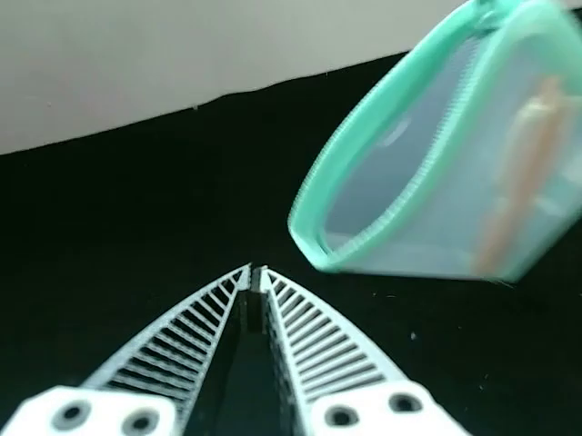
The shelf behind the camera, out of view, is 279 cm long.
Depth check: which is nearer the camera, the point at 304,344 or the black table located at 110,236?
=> point at 304,344
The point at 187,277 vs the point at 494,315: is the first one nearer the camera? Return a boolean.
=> False
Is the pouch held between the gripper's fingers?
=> No, the gripper's fingers are not holding the pouch.
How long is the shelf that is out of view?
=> 279 cm
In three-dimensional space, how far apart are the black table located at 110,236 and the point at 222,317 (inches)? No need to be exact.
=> 14
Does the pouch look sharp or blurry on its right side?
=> Blurry, out of focus
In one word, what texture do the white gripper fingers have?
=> Ribbed
